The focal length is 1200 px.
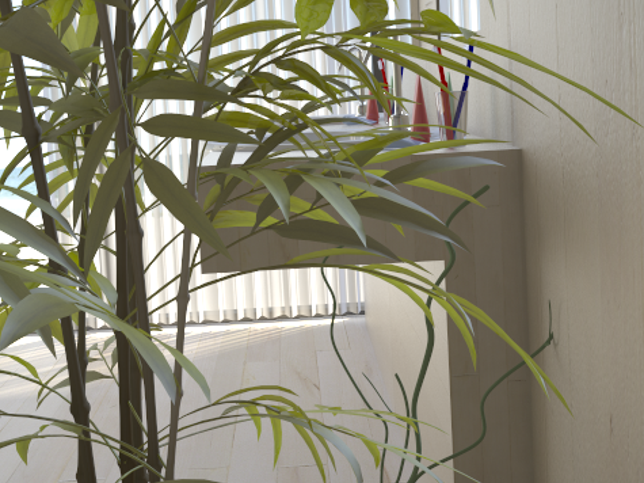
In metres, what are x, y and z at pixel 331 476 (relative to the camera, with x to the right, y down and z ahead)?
(0.02, 0.54, 2.77)

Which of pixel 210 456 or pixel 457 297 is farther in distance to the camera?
pixel 210 456

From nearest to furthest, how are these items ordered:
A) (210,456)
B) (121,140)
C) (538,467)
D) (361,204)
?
(121,140), (361,204), (538,467), (210,456)

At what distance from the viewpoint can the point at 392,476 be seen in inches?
108

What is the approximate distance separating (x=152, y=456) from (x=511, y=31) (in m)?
1.30

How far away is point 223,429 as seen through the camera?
126 inches

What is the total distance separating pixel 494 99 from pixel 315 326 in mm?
2379

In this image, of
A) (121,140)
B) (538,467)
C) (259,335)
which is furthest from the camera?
(259,335)

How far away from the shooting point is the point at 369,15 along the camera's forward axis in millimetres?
601

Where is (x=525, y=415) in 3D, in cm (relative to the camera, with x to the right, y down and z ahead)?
(34, 29, 201)

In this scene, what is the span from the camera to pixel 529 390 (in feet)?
6.56

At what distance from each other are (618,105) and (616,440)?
1.35ft

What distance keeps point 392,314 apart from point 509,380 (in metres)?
1.14

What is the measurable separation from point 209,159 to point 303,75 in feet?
4.25

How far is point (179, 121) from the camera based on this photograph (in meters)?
0.70

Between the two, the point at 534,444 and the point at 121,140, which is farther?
the point at 534,444

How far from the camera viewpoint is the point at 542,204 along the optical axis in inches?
71.2

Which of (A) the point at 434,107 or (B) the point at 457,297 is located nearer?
(B) the point at 457,297

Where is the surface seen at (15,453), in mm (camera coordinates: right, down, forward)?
(-778, 538, 3081)

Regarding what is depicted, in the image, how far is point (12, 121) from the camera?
92 cm

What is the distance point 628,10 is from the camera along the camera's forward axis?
130 cm

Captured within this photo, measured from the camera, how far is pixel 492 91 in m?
2.19

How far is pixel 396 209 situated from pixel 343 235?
0.13 feet
